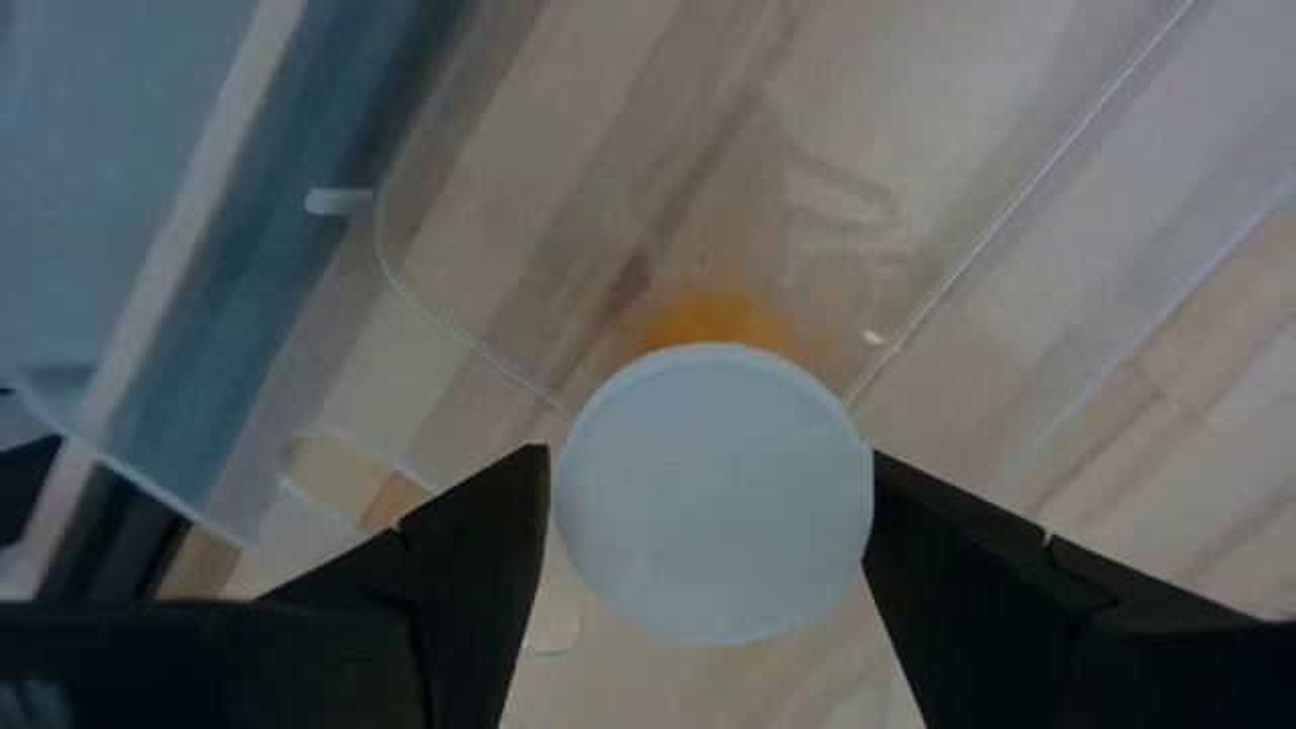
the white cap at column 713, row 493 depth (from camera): 8.3 cm
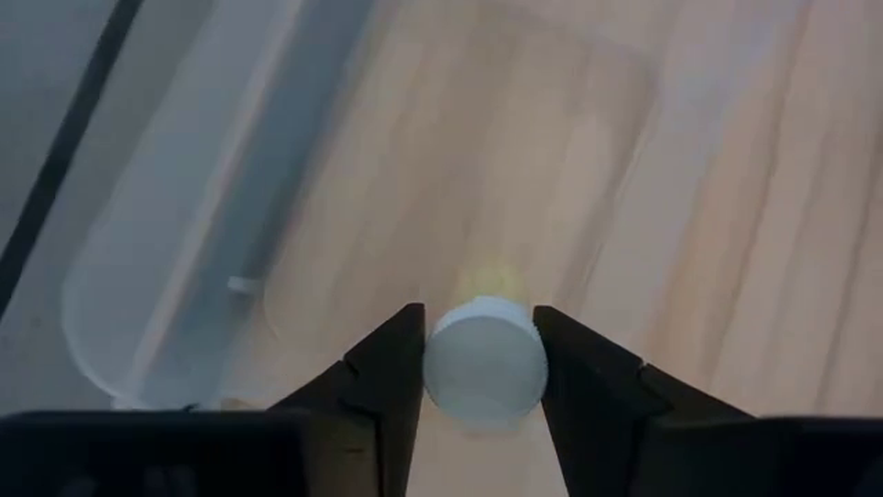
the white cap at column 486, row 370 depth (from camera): 8.7 cm
